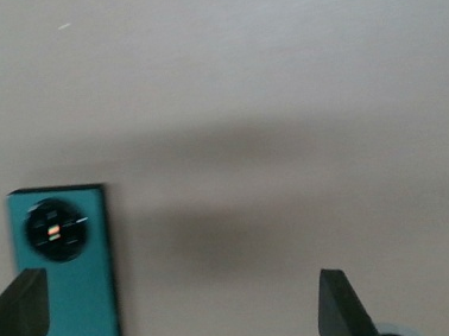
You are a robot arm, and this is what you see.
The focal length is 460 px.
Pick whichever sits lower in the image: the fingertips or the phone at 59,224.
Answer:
the fingertips
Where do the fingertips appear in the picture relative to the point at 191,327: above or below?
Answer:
above
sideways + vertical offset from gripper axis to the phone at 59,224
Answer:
9.6 cm left and 3.4 cm down
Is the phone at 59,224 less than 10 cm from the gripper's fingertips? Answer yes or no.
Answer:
no
